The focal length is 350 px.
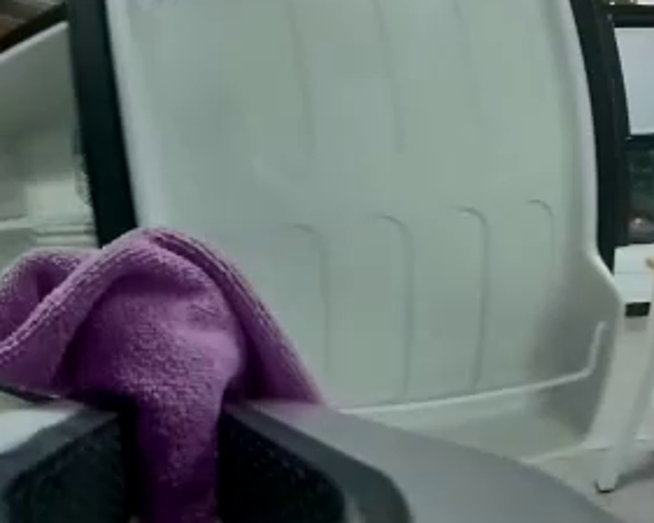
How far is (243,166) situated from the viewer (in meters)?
0.207

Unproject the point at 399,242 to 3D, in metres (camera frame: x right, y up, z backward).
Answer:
(0.042, 0.010, -0.215)

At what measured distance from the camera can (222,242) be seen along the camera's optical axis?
0.221m

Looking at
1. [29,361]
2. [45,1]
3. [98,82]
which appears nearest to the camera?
[29,361]

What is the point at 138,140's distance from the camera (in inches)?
7.89

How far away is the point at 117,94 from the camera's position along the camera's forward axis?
0.185 metres

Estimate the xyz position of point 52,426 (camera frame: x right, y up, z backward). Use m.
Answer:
(-0.057, -0.041, -0.060)

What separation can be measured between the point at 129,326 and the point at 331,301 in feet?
0.512

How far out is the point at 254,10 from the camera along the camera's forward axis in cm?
18.0

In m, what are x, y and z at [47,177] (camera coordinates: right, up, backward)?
(-0.463, 0.141, -0.452)

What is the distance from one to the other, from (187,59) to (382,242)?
166mm

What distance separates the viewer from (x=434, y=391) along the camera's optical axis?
240 mm

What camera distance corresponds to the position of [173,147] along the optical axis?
0.205m

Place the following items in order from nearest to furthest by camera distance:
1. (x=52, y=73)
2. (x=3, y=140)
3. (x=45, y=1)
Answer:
(x=52, y=73), (x=3, y=140), (x=45, y=1)

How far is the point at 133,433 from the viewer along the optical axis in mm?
80

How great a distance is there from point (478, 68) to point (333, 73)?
8.0 cm

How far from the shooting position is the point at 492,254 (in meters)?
0.214

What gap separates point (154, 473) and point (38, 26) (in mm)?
373

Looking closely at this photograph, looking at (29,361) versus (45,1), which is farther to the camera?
(45,1)

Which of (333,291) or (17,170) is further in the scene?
(17,170)

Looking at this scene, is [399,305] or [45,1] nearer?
[399,305]

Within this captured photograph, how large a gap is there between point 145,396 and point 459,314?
0.191 metres

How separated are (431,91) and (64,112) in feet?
1.727
